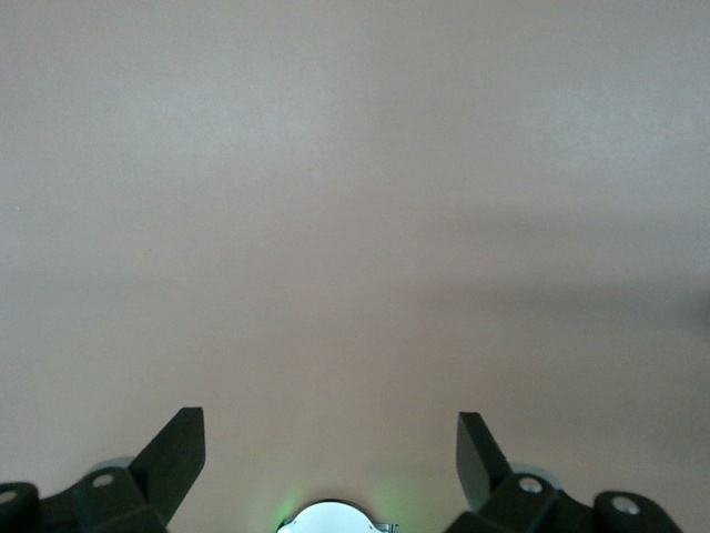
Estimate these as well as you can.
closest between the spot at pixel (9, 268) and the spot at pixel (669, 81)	spot at pixel (669, 81)
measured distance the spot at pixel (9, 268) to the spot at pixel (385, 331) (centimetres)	56.8
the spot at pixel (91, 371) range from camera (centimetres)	67.3
